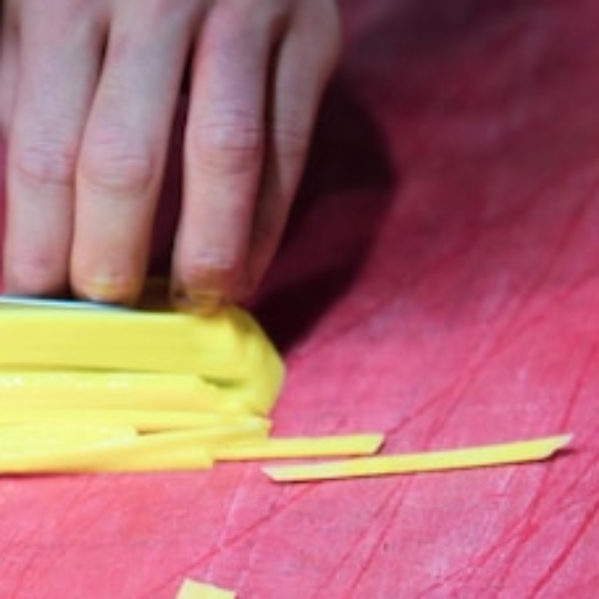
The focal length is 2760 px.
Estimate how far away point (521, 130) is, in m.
0.777
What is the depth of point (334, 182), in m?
0.770
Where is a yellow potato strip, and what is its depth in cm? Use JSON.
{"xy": [421, 461], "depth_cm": 67.7}
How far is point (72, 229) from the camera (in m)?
0.697
